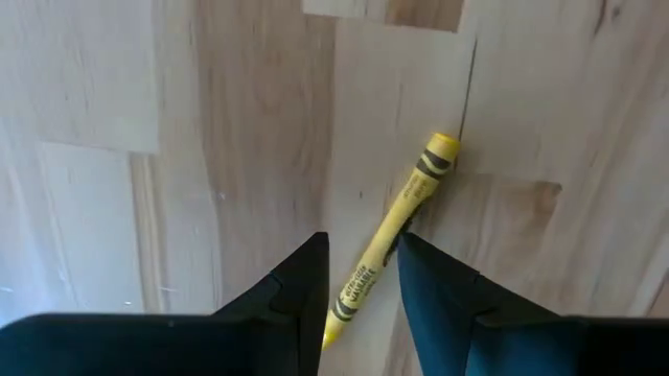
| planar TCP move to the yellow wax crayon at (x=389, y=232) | 7 millimeters to the right, then 4 millimeters up |
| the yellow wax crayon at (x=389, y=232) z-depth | 113 millimeters |
